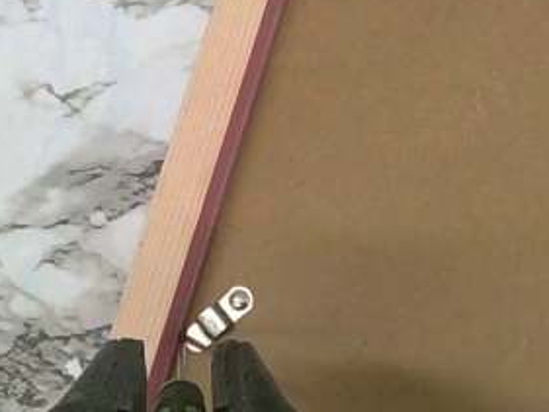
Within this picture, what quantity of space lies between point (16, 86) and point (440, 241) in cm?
14.9

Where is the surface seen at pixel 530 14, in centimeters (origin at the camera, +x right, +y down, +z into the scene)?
(6.3, -4.7, 19.7)

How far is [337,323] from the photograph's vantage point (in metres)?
0.197

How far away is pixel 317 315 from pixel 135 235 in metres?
0.064

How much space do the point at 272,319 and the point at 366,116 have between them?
0.059 metres

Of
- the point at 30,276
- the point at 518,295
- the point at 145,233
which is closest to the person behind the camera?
the point at 518,295

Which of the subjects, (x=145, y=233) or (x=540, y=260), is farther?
(x=145, y=233)

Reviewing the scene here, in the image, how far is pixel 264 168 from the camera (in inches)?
8.31

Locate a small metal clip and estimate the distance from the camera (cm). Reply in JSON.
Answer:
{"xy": [221, 317], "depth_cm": 20.6}

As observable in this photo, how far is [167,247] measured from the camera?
20.4 centimetres

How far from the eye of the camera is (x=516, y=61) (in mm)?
196

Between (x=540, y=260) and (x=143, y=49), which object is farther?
(x=143, y=49)

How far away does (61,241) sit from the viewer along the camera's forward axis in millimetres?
238

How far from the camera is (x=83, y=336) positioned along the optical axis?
0.752ft

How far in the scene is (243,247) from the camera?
0.686ft

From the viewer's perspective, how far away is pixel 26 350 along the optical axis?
0.235m

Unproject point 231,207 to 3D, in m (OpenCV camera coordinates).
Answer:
(-0.012, 0.001, 0.212)

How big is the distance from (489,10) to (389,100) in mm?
33
